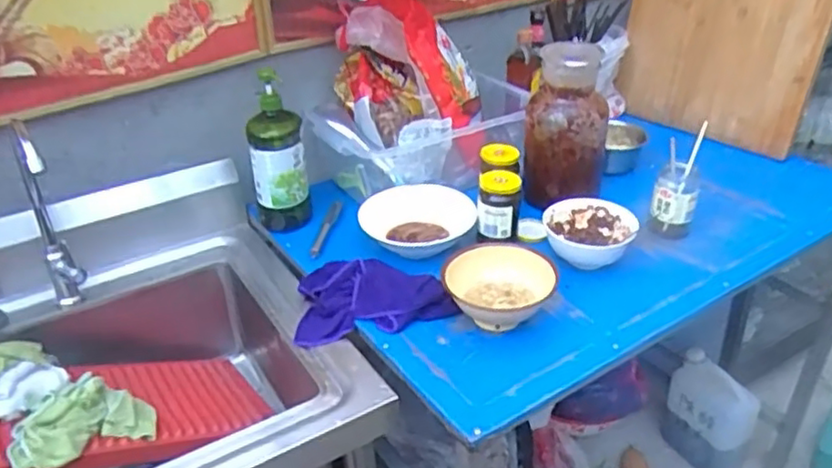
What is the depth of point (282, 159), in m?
1.09
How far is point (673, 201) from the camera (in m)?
1.06
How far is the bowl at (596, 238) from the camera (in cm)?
106.7
